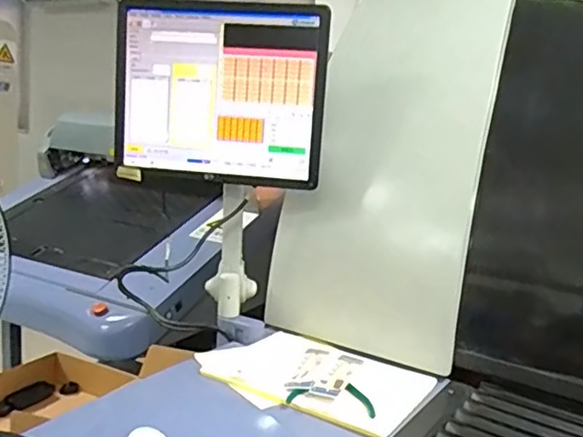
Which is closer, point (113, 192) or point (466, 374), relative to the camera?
point (466, 374)

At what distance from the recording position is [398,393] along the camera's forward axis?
93.0 cm

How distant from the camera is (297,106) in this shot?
3.453ft

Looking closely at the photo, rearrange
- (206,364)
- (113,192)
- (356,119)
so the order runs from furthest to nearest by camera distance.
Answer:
(113,192)
(356,119)
(206,364)

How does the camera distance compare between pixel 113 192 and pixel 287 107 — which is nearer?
pixel 287 107

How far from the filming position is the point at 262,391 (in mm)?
882

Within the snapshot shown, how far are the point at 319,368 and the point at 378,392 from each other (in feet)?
0.347

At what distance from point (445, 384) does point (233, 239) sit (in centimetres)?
48.0

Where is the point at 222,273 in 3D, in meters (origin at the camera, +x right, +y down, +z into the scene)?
(-0.134, 0.108, 1.155)

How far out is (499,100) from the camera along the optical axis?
106.8 centimetres

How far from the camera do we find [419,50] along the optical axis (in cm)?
115.2

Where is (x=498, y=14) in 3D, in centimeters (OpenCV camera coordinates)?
(39.3, -38.7, 114.2)

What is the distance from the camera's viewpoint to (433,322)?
40.59 inches

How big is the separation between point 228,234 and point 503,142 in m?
0.538

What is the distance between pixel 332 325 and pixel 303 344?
2.81 inches

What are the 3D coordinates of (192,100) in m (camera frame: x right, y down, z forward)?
(-0.182, -0.215, 1.096)

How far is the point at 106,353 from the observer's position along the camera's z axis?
1736 millimetres

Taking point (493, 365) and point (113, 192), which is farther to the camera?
point (113, 192)

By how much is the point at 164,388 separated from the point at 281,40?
622 mm

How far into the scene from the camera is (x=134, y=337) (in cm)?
172.3

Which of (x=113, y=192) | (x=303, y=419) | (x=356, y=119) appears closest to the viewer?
(x=303, y=419)

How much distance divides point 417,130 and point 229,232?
40.6 centimetres

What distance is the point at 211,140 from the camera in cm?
109.9
